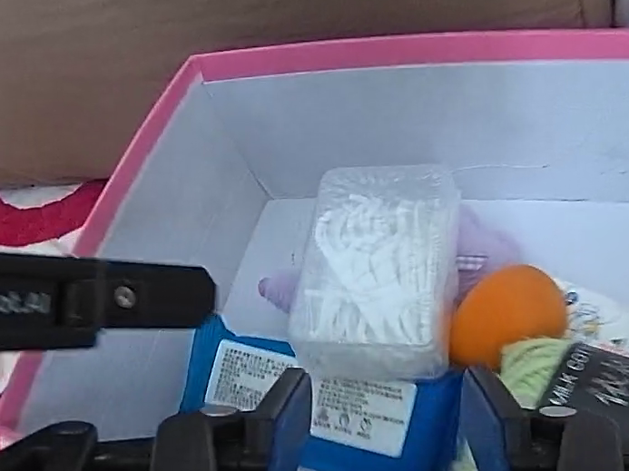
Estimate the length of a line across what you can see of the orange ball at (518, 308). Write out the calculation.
True span: about 4.6 cm
Opposite edges: (449, 344), (558, 288)
Apparent span = sqrt((558 - 449)^2 + (344 - 288)^2) = 123 px
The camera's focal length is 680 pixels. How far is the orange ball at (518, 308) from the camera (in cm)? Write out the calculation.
Depth = focal length * true span / apparent span = 680 * 4.6 / 123 = 25.4 cm
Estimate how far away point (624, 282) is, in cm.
29.0
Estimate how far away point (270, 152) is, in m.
0.35
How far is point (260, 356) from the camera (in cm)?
27.0
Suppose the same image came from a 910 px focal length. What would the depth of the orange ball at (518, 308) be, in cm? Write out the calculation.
Depth = focal length * true span / apparent span = 910 * 4.6 / 123 = 34.0 cm
